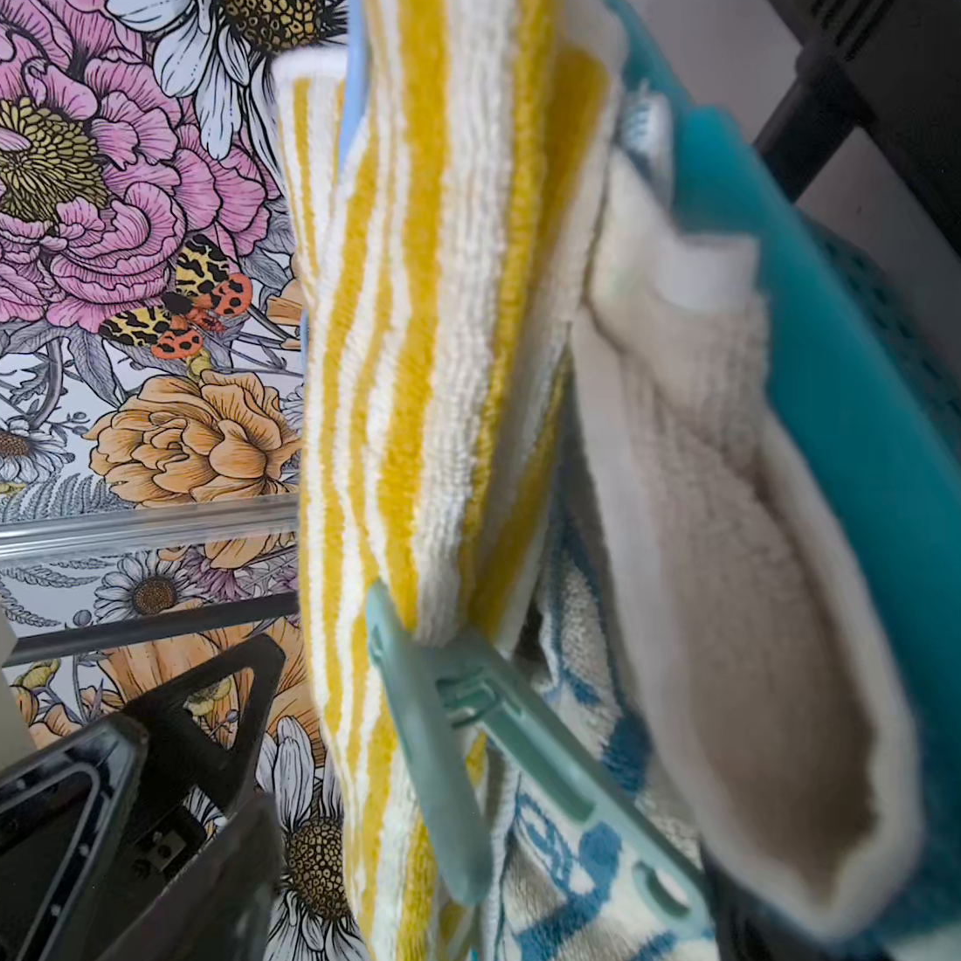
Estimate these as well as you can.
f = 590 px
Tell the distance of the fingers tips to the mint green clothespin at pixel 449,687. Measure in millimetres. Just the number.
21

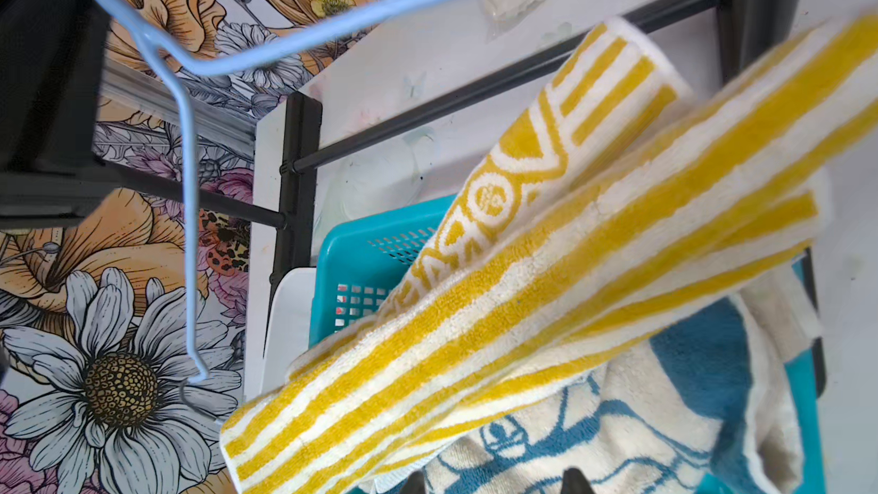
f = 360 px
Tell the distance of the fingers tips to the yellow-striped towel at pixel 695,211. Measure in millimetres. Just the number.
113

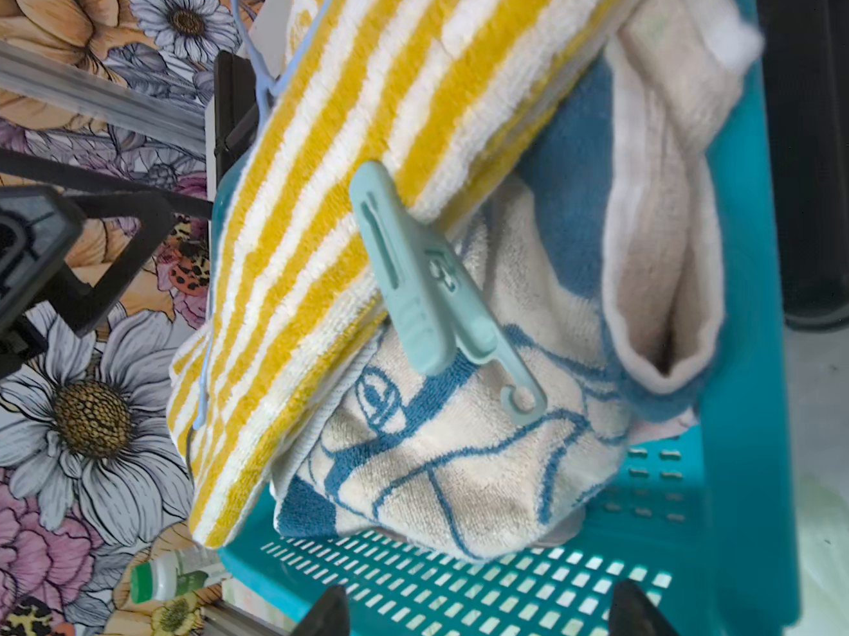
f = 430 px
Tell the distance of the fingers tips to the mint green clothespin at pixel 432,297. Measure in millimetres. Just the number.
65

